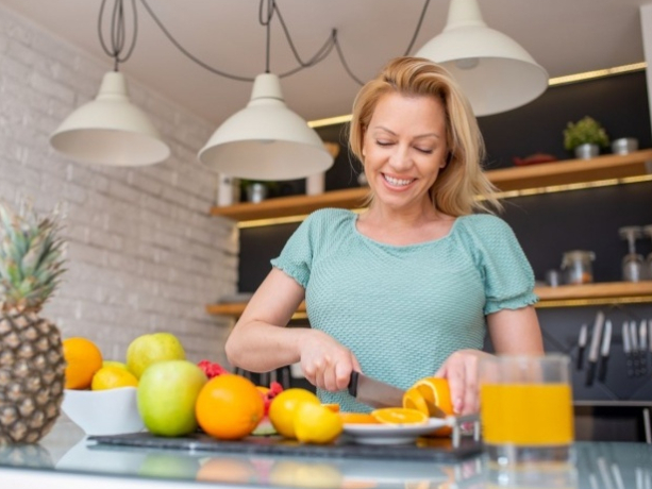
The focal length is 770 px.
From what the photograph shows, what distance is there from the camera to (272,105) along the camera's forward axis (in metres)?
2.38

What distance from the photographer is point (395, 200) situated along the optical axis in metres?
1.54

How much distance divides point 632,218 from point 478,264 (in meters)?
2.83

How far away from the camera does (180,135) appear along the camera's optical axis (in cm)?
440

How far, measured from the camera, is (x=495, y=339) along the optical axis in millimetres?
1520

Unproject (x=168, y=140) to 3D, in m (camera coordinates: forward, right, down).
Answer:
(4.28, -0.88, -0.58)

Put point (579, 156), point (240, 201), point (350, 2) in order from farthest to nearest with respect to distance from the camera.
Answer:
point (240, 201)
point (579, 156)
point (350, 2)

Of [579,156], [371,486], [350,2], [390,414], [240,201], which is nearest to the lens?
[371,486]

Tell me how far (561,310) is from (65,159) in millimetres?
2626

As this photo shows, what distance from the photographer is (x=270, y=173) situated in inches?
103

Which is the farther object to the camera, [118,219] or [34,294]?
[118,219]

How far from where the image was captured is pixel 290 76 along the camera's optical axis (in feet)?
13.2

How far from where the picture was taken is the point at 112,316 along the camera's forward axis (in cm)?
379

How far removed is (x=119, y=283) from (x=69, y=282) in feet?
1.23

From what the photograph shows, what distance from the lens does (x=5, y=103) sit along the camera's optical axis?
328cm

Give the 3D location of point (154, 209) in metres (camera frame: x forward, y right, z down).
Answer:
(4.19, -0.94, -0.19)

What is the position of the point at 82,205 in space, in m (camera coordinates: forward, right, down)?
(3.68, -1.17, -0.19)

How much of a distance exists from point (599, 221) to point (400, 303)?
2922 mm

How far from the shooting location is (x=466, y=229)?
1.55m

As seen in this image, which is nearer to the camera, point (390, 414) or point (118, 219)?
point (390, 414)

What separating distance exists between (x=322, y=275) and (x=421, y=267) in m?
0.21

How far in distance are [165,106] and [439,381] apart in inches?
139

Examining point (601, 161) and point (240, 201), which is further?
point (240, 201)
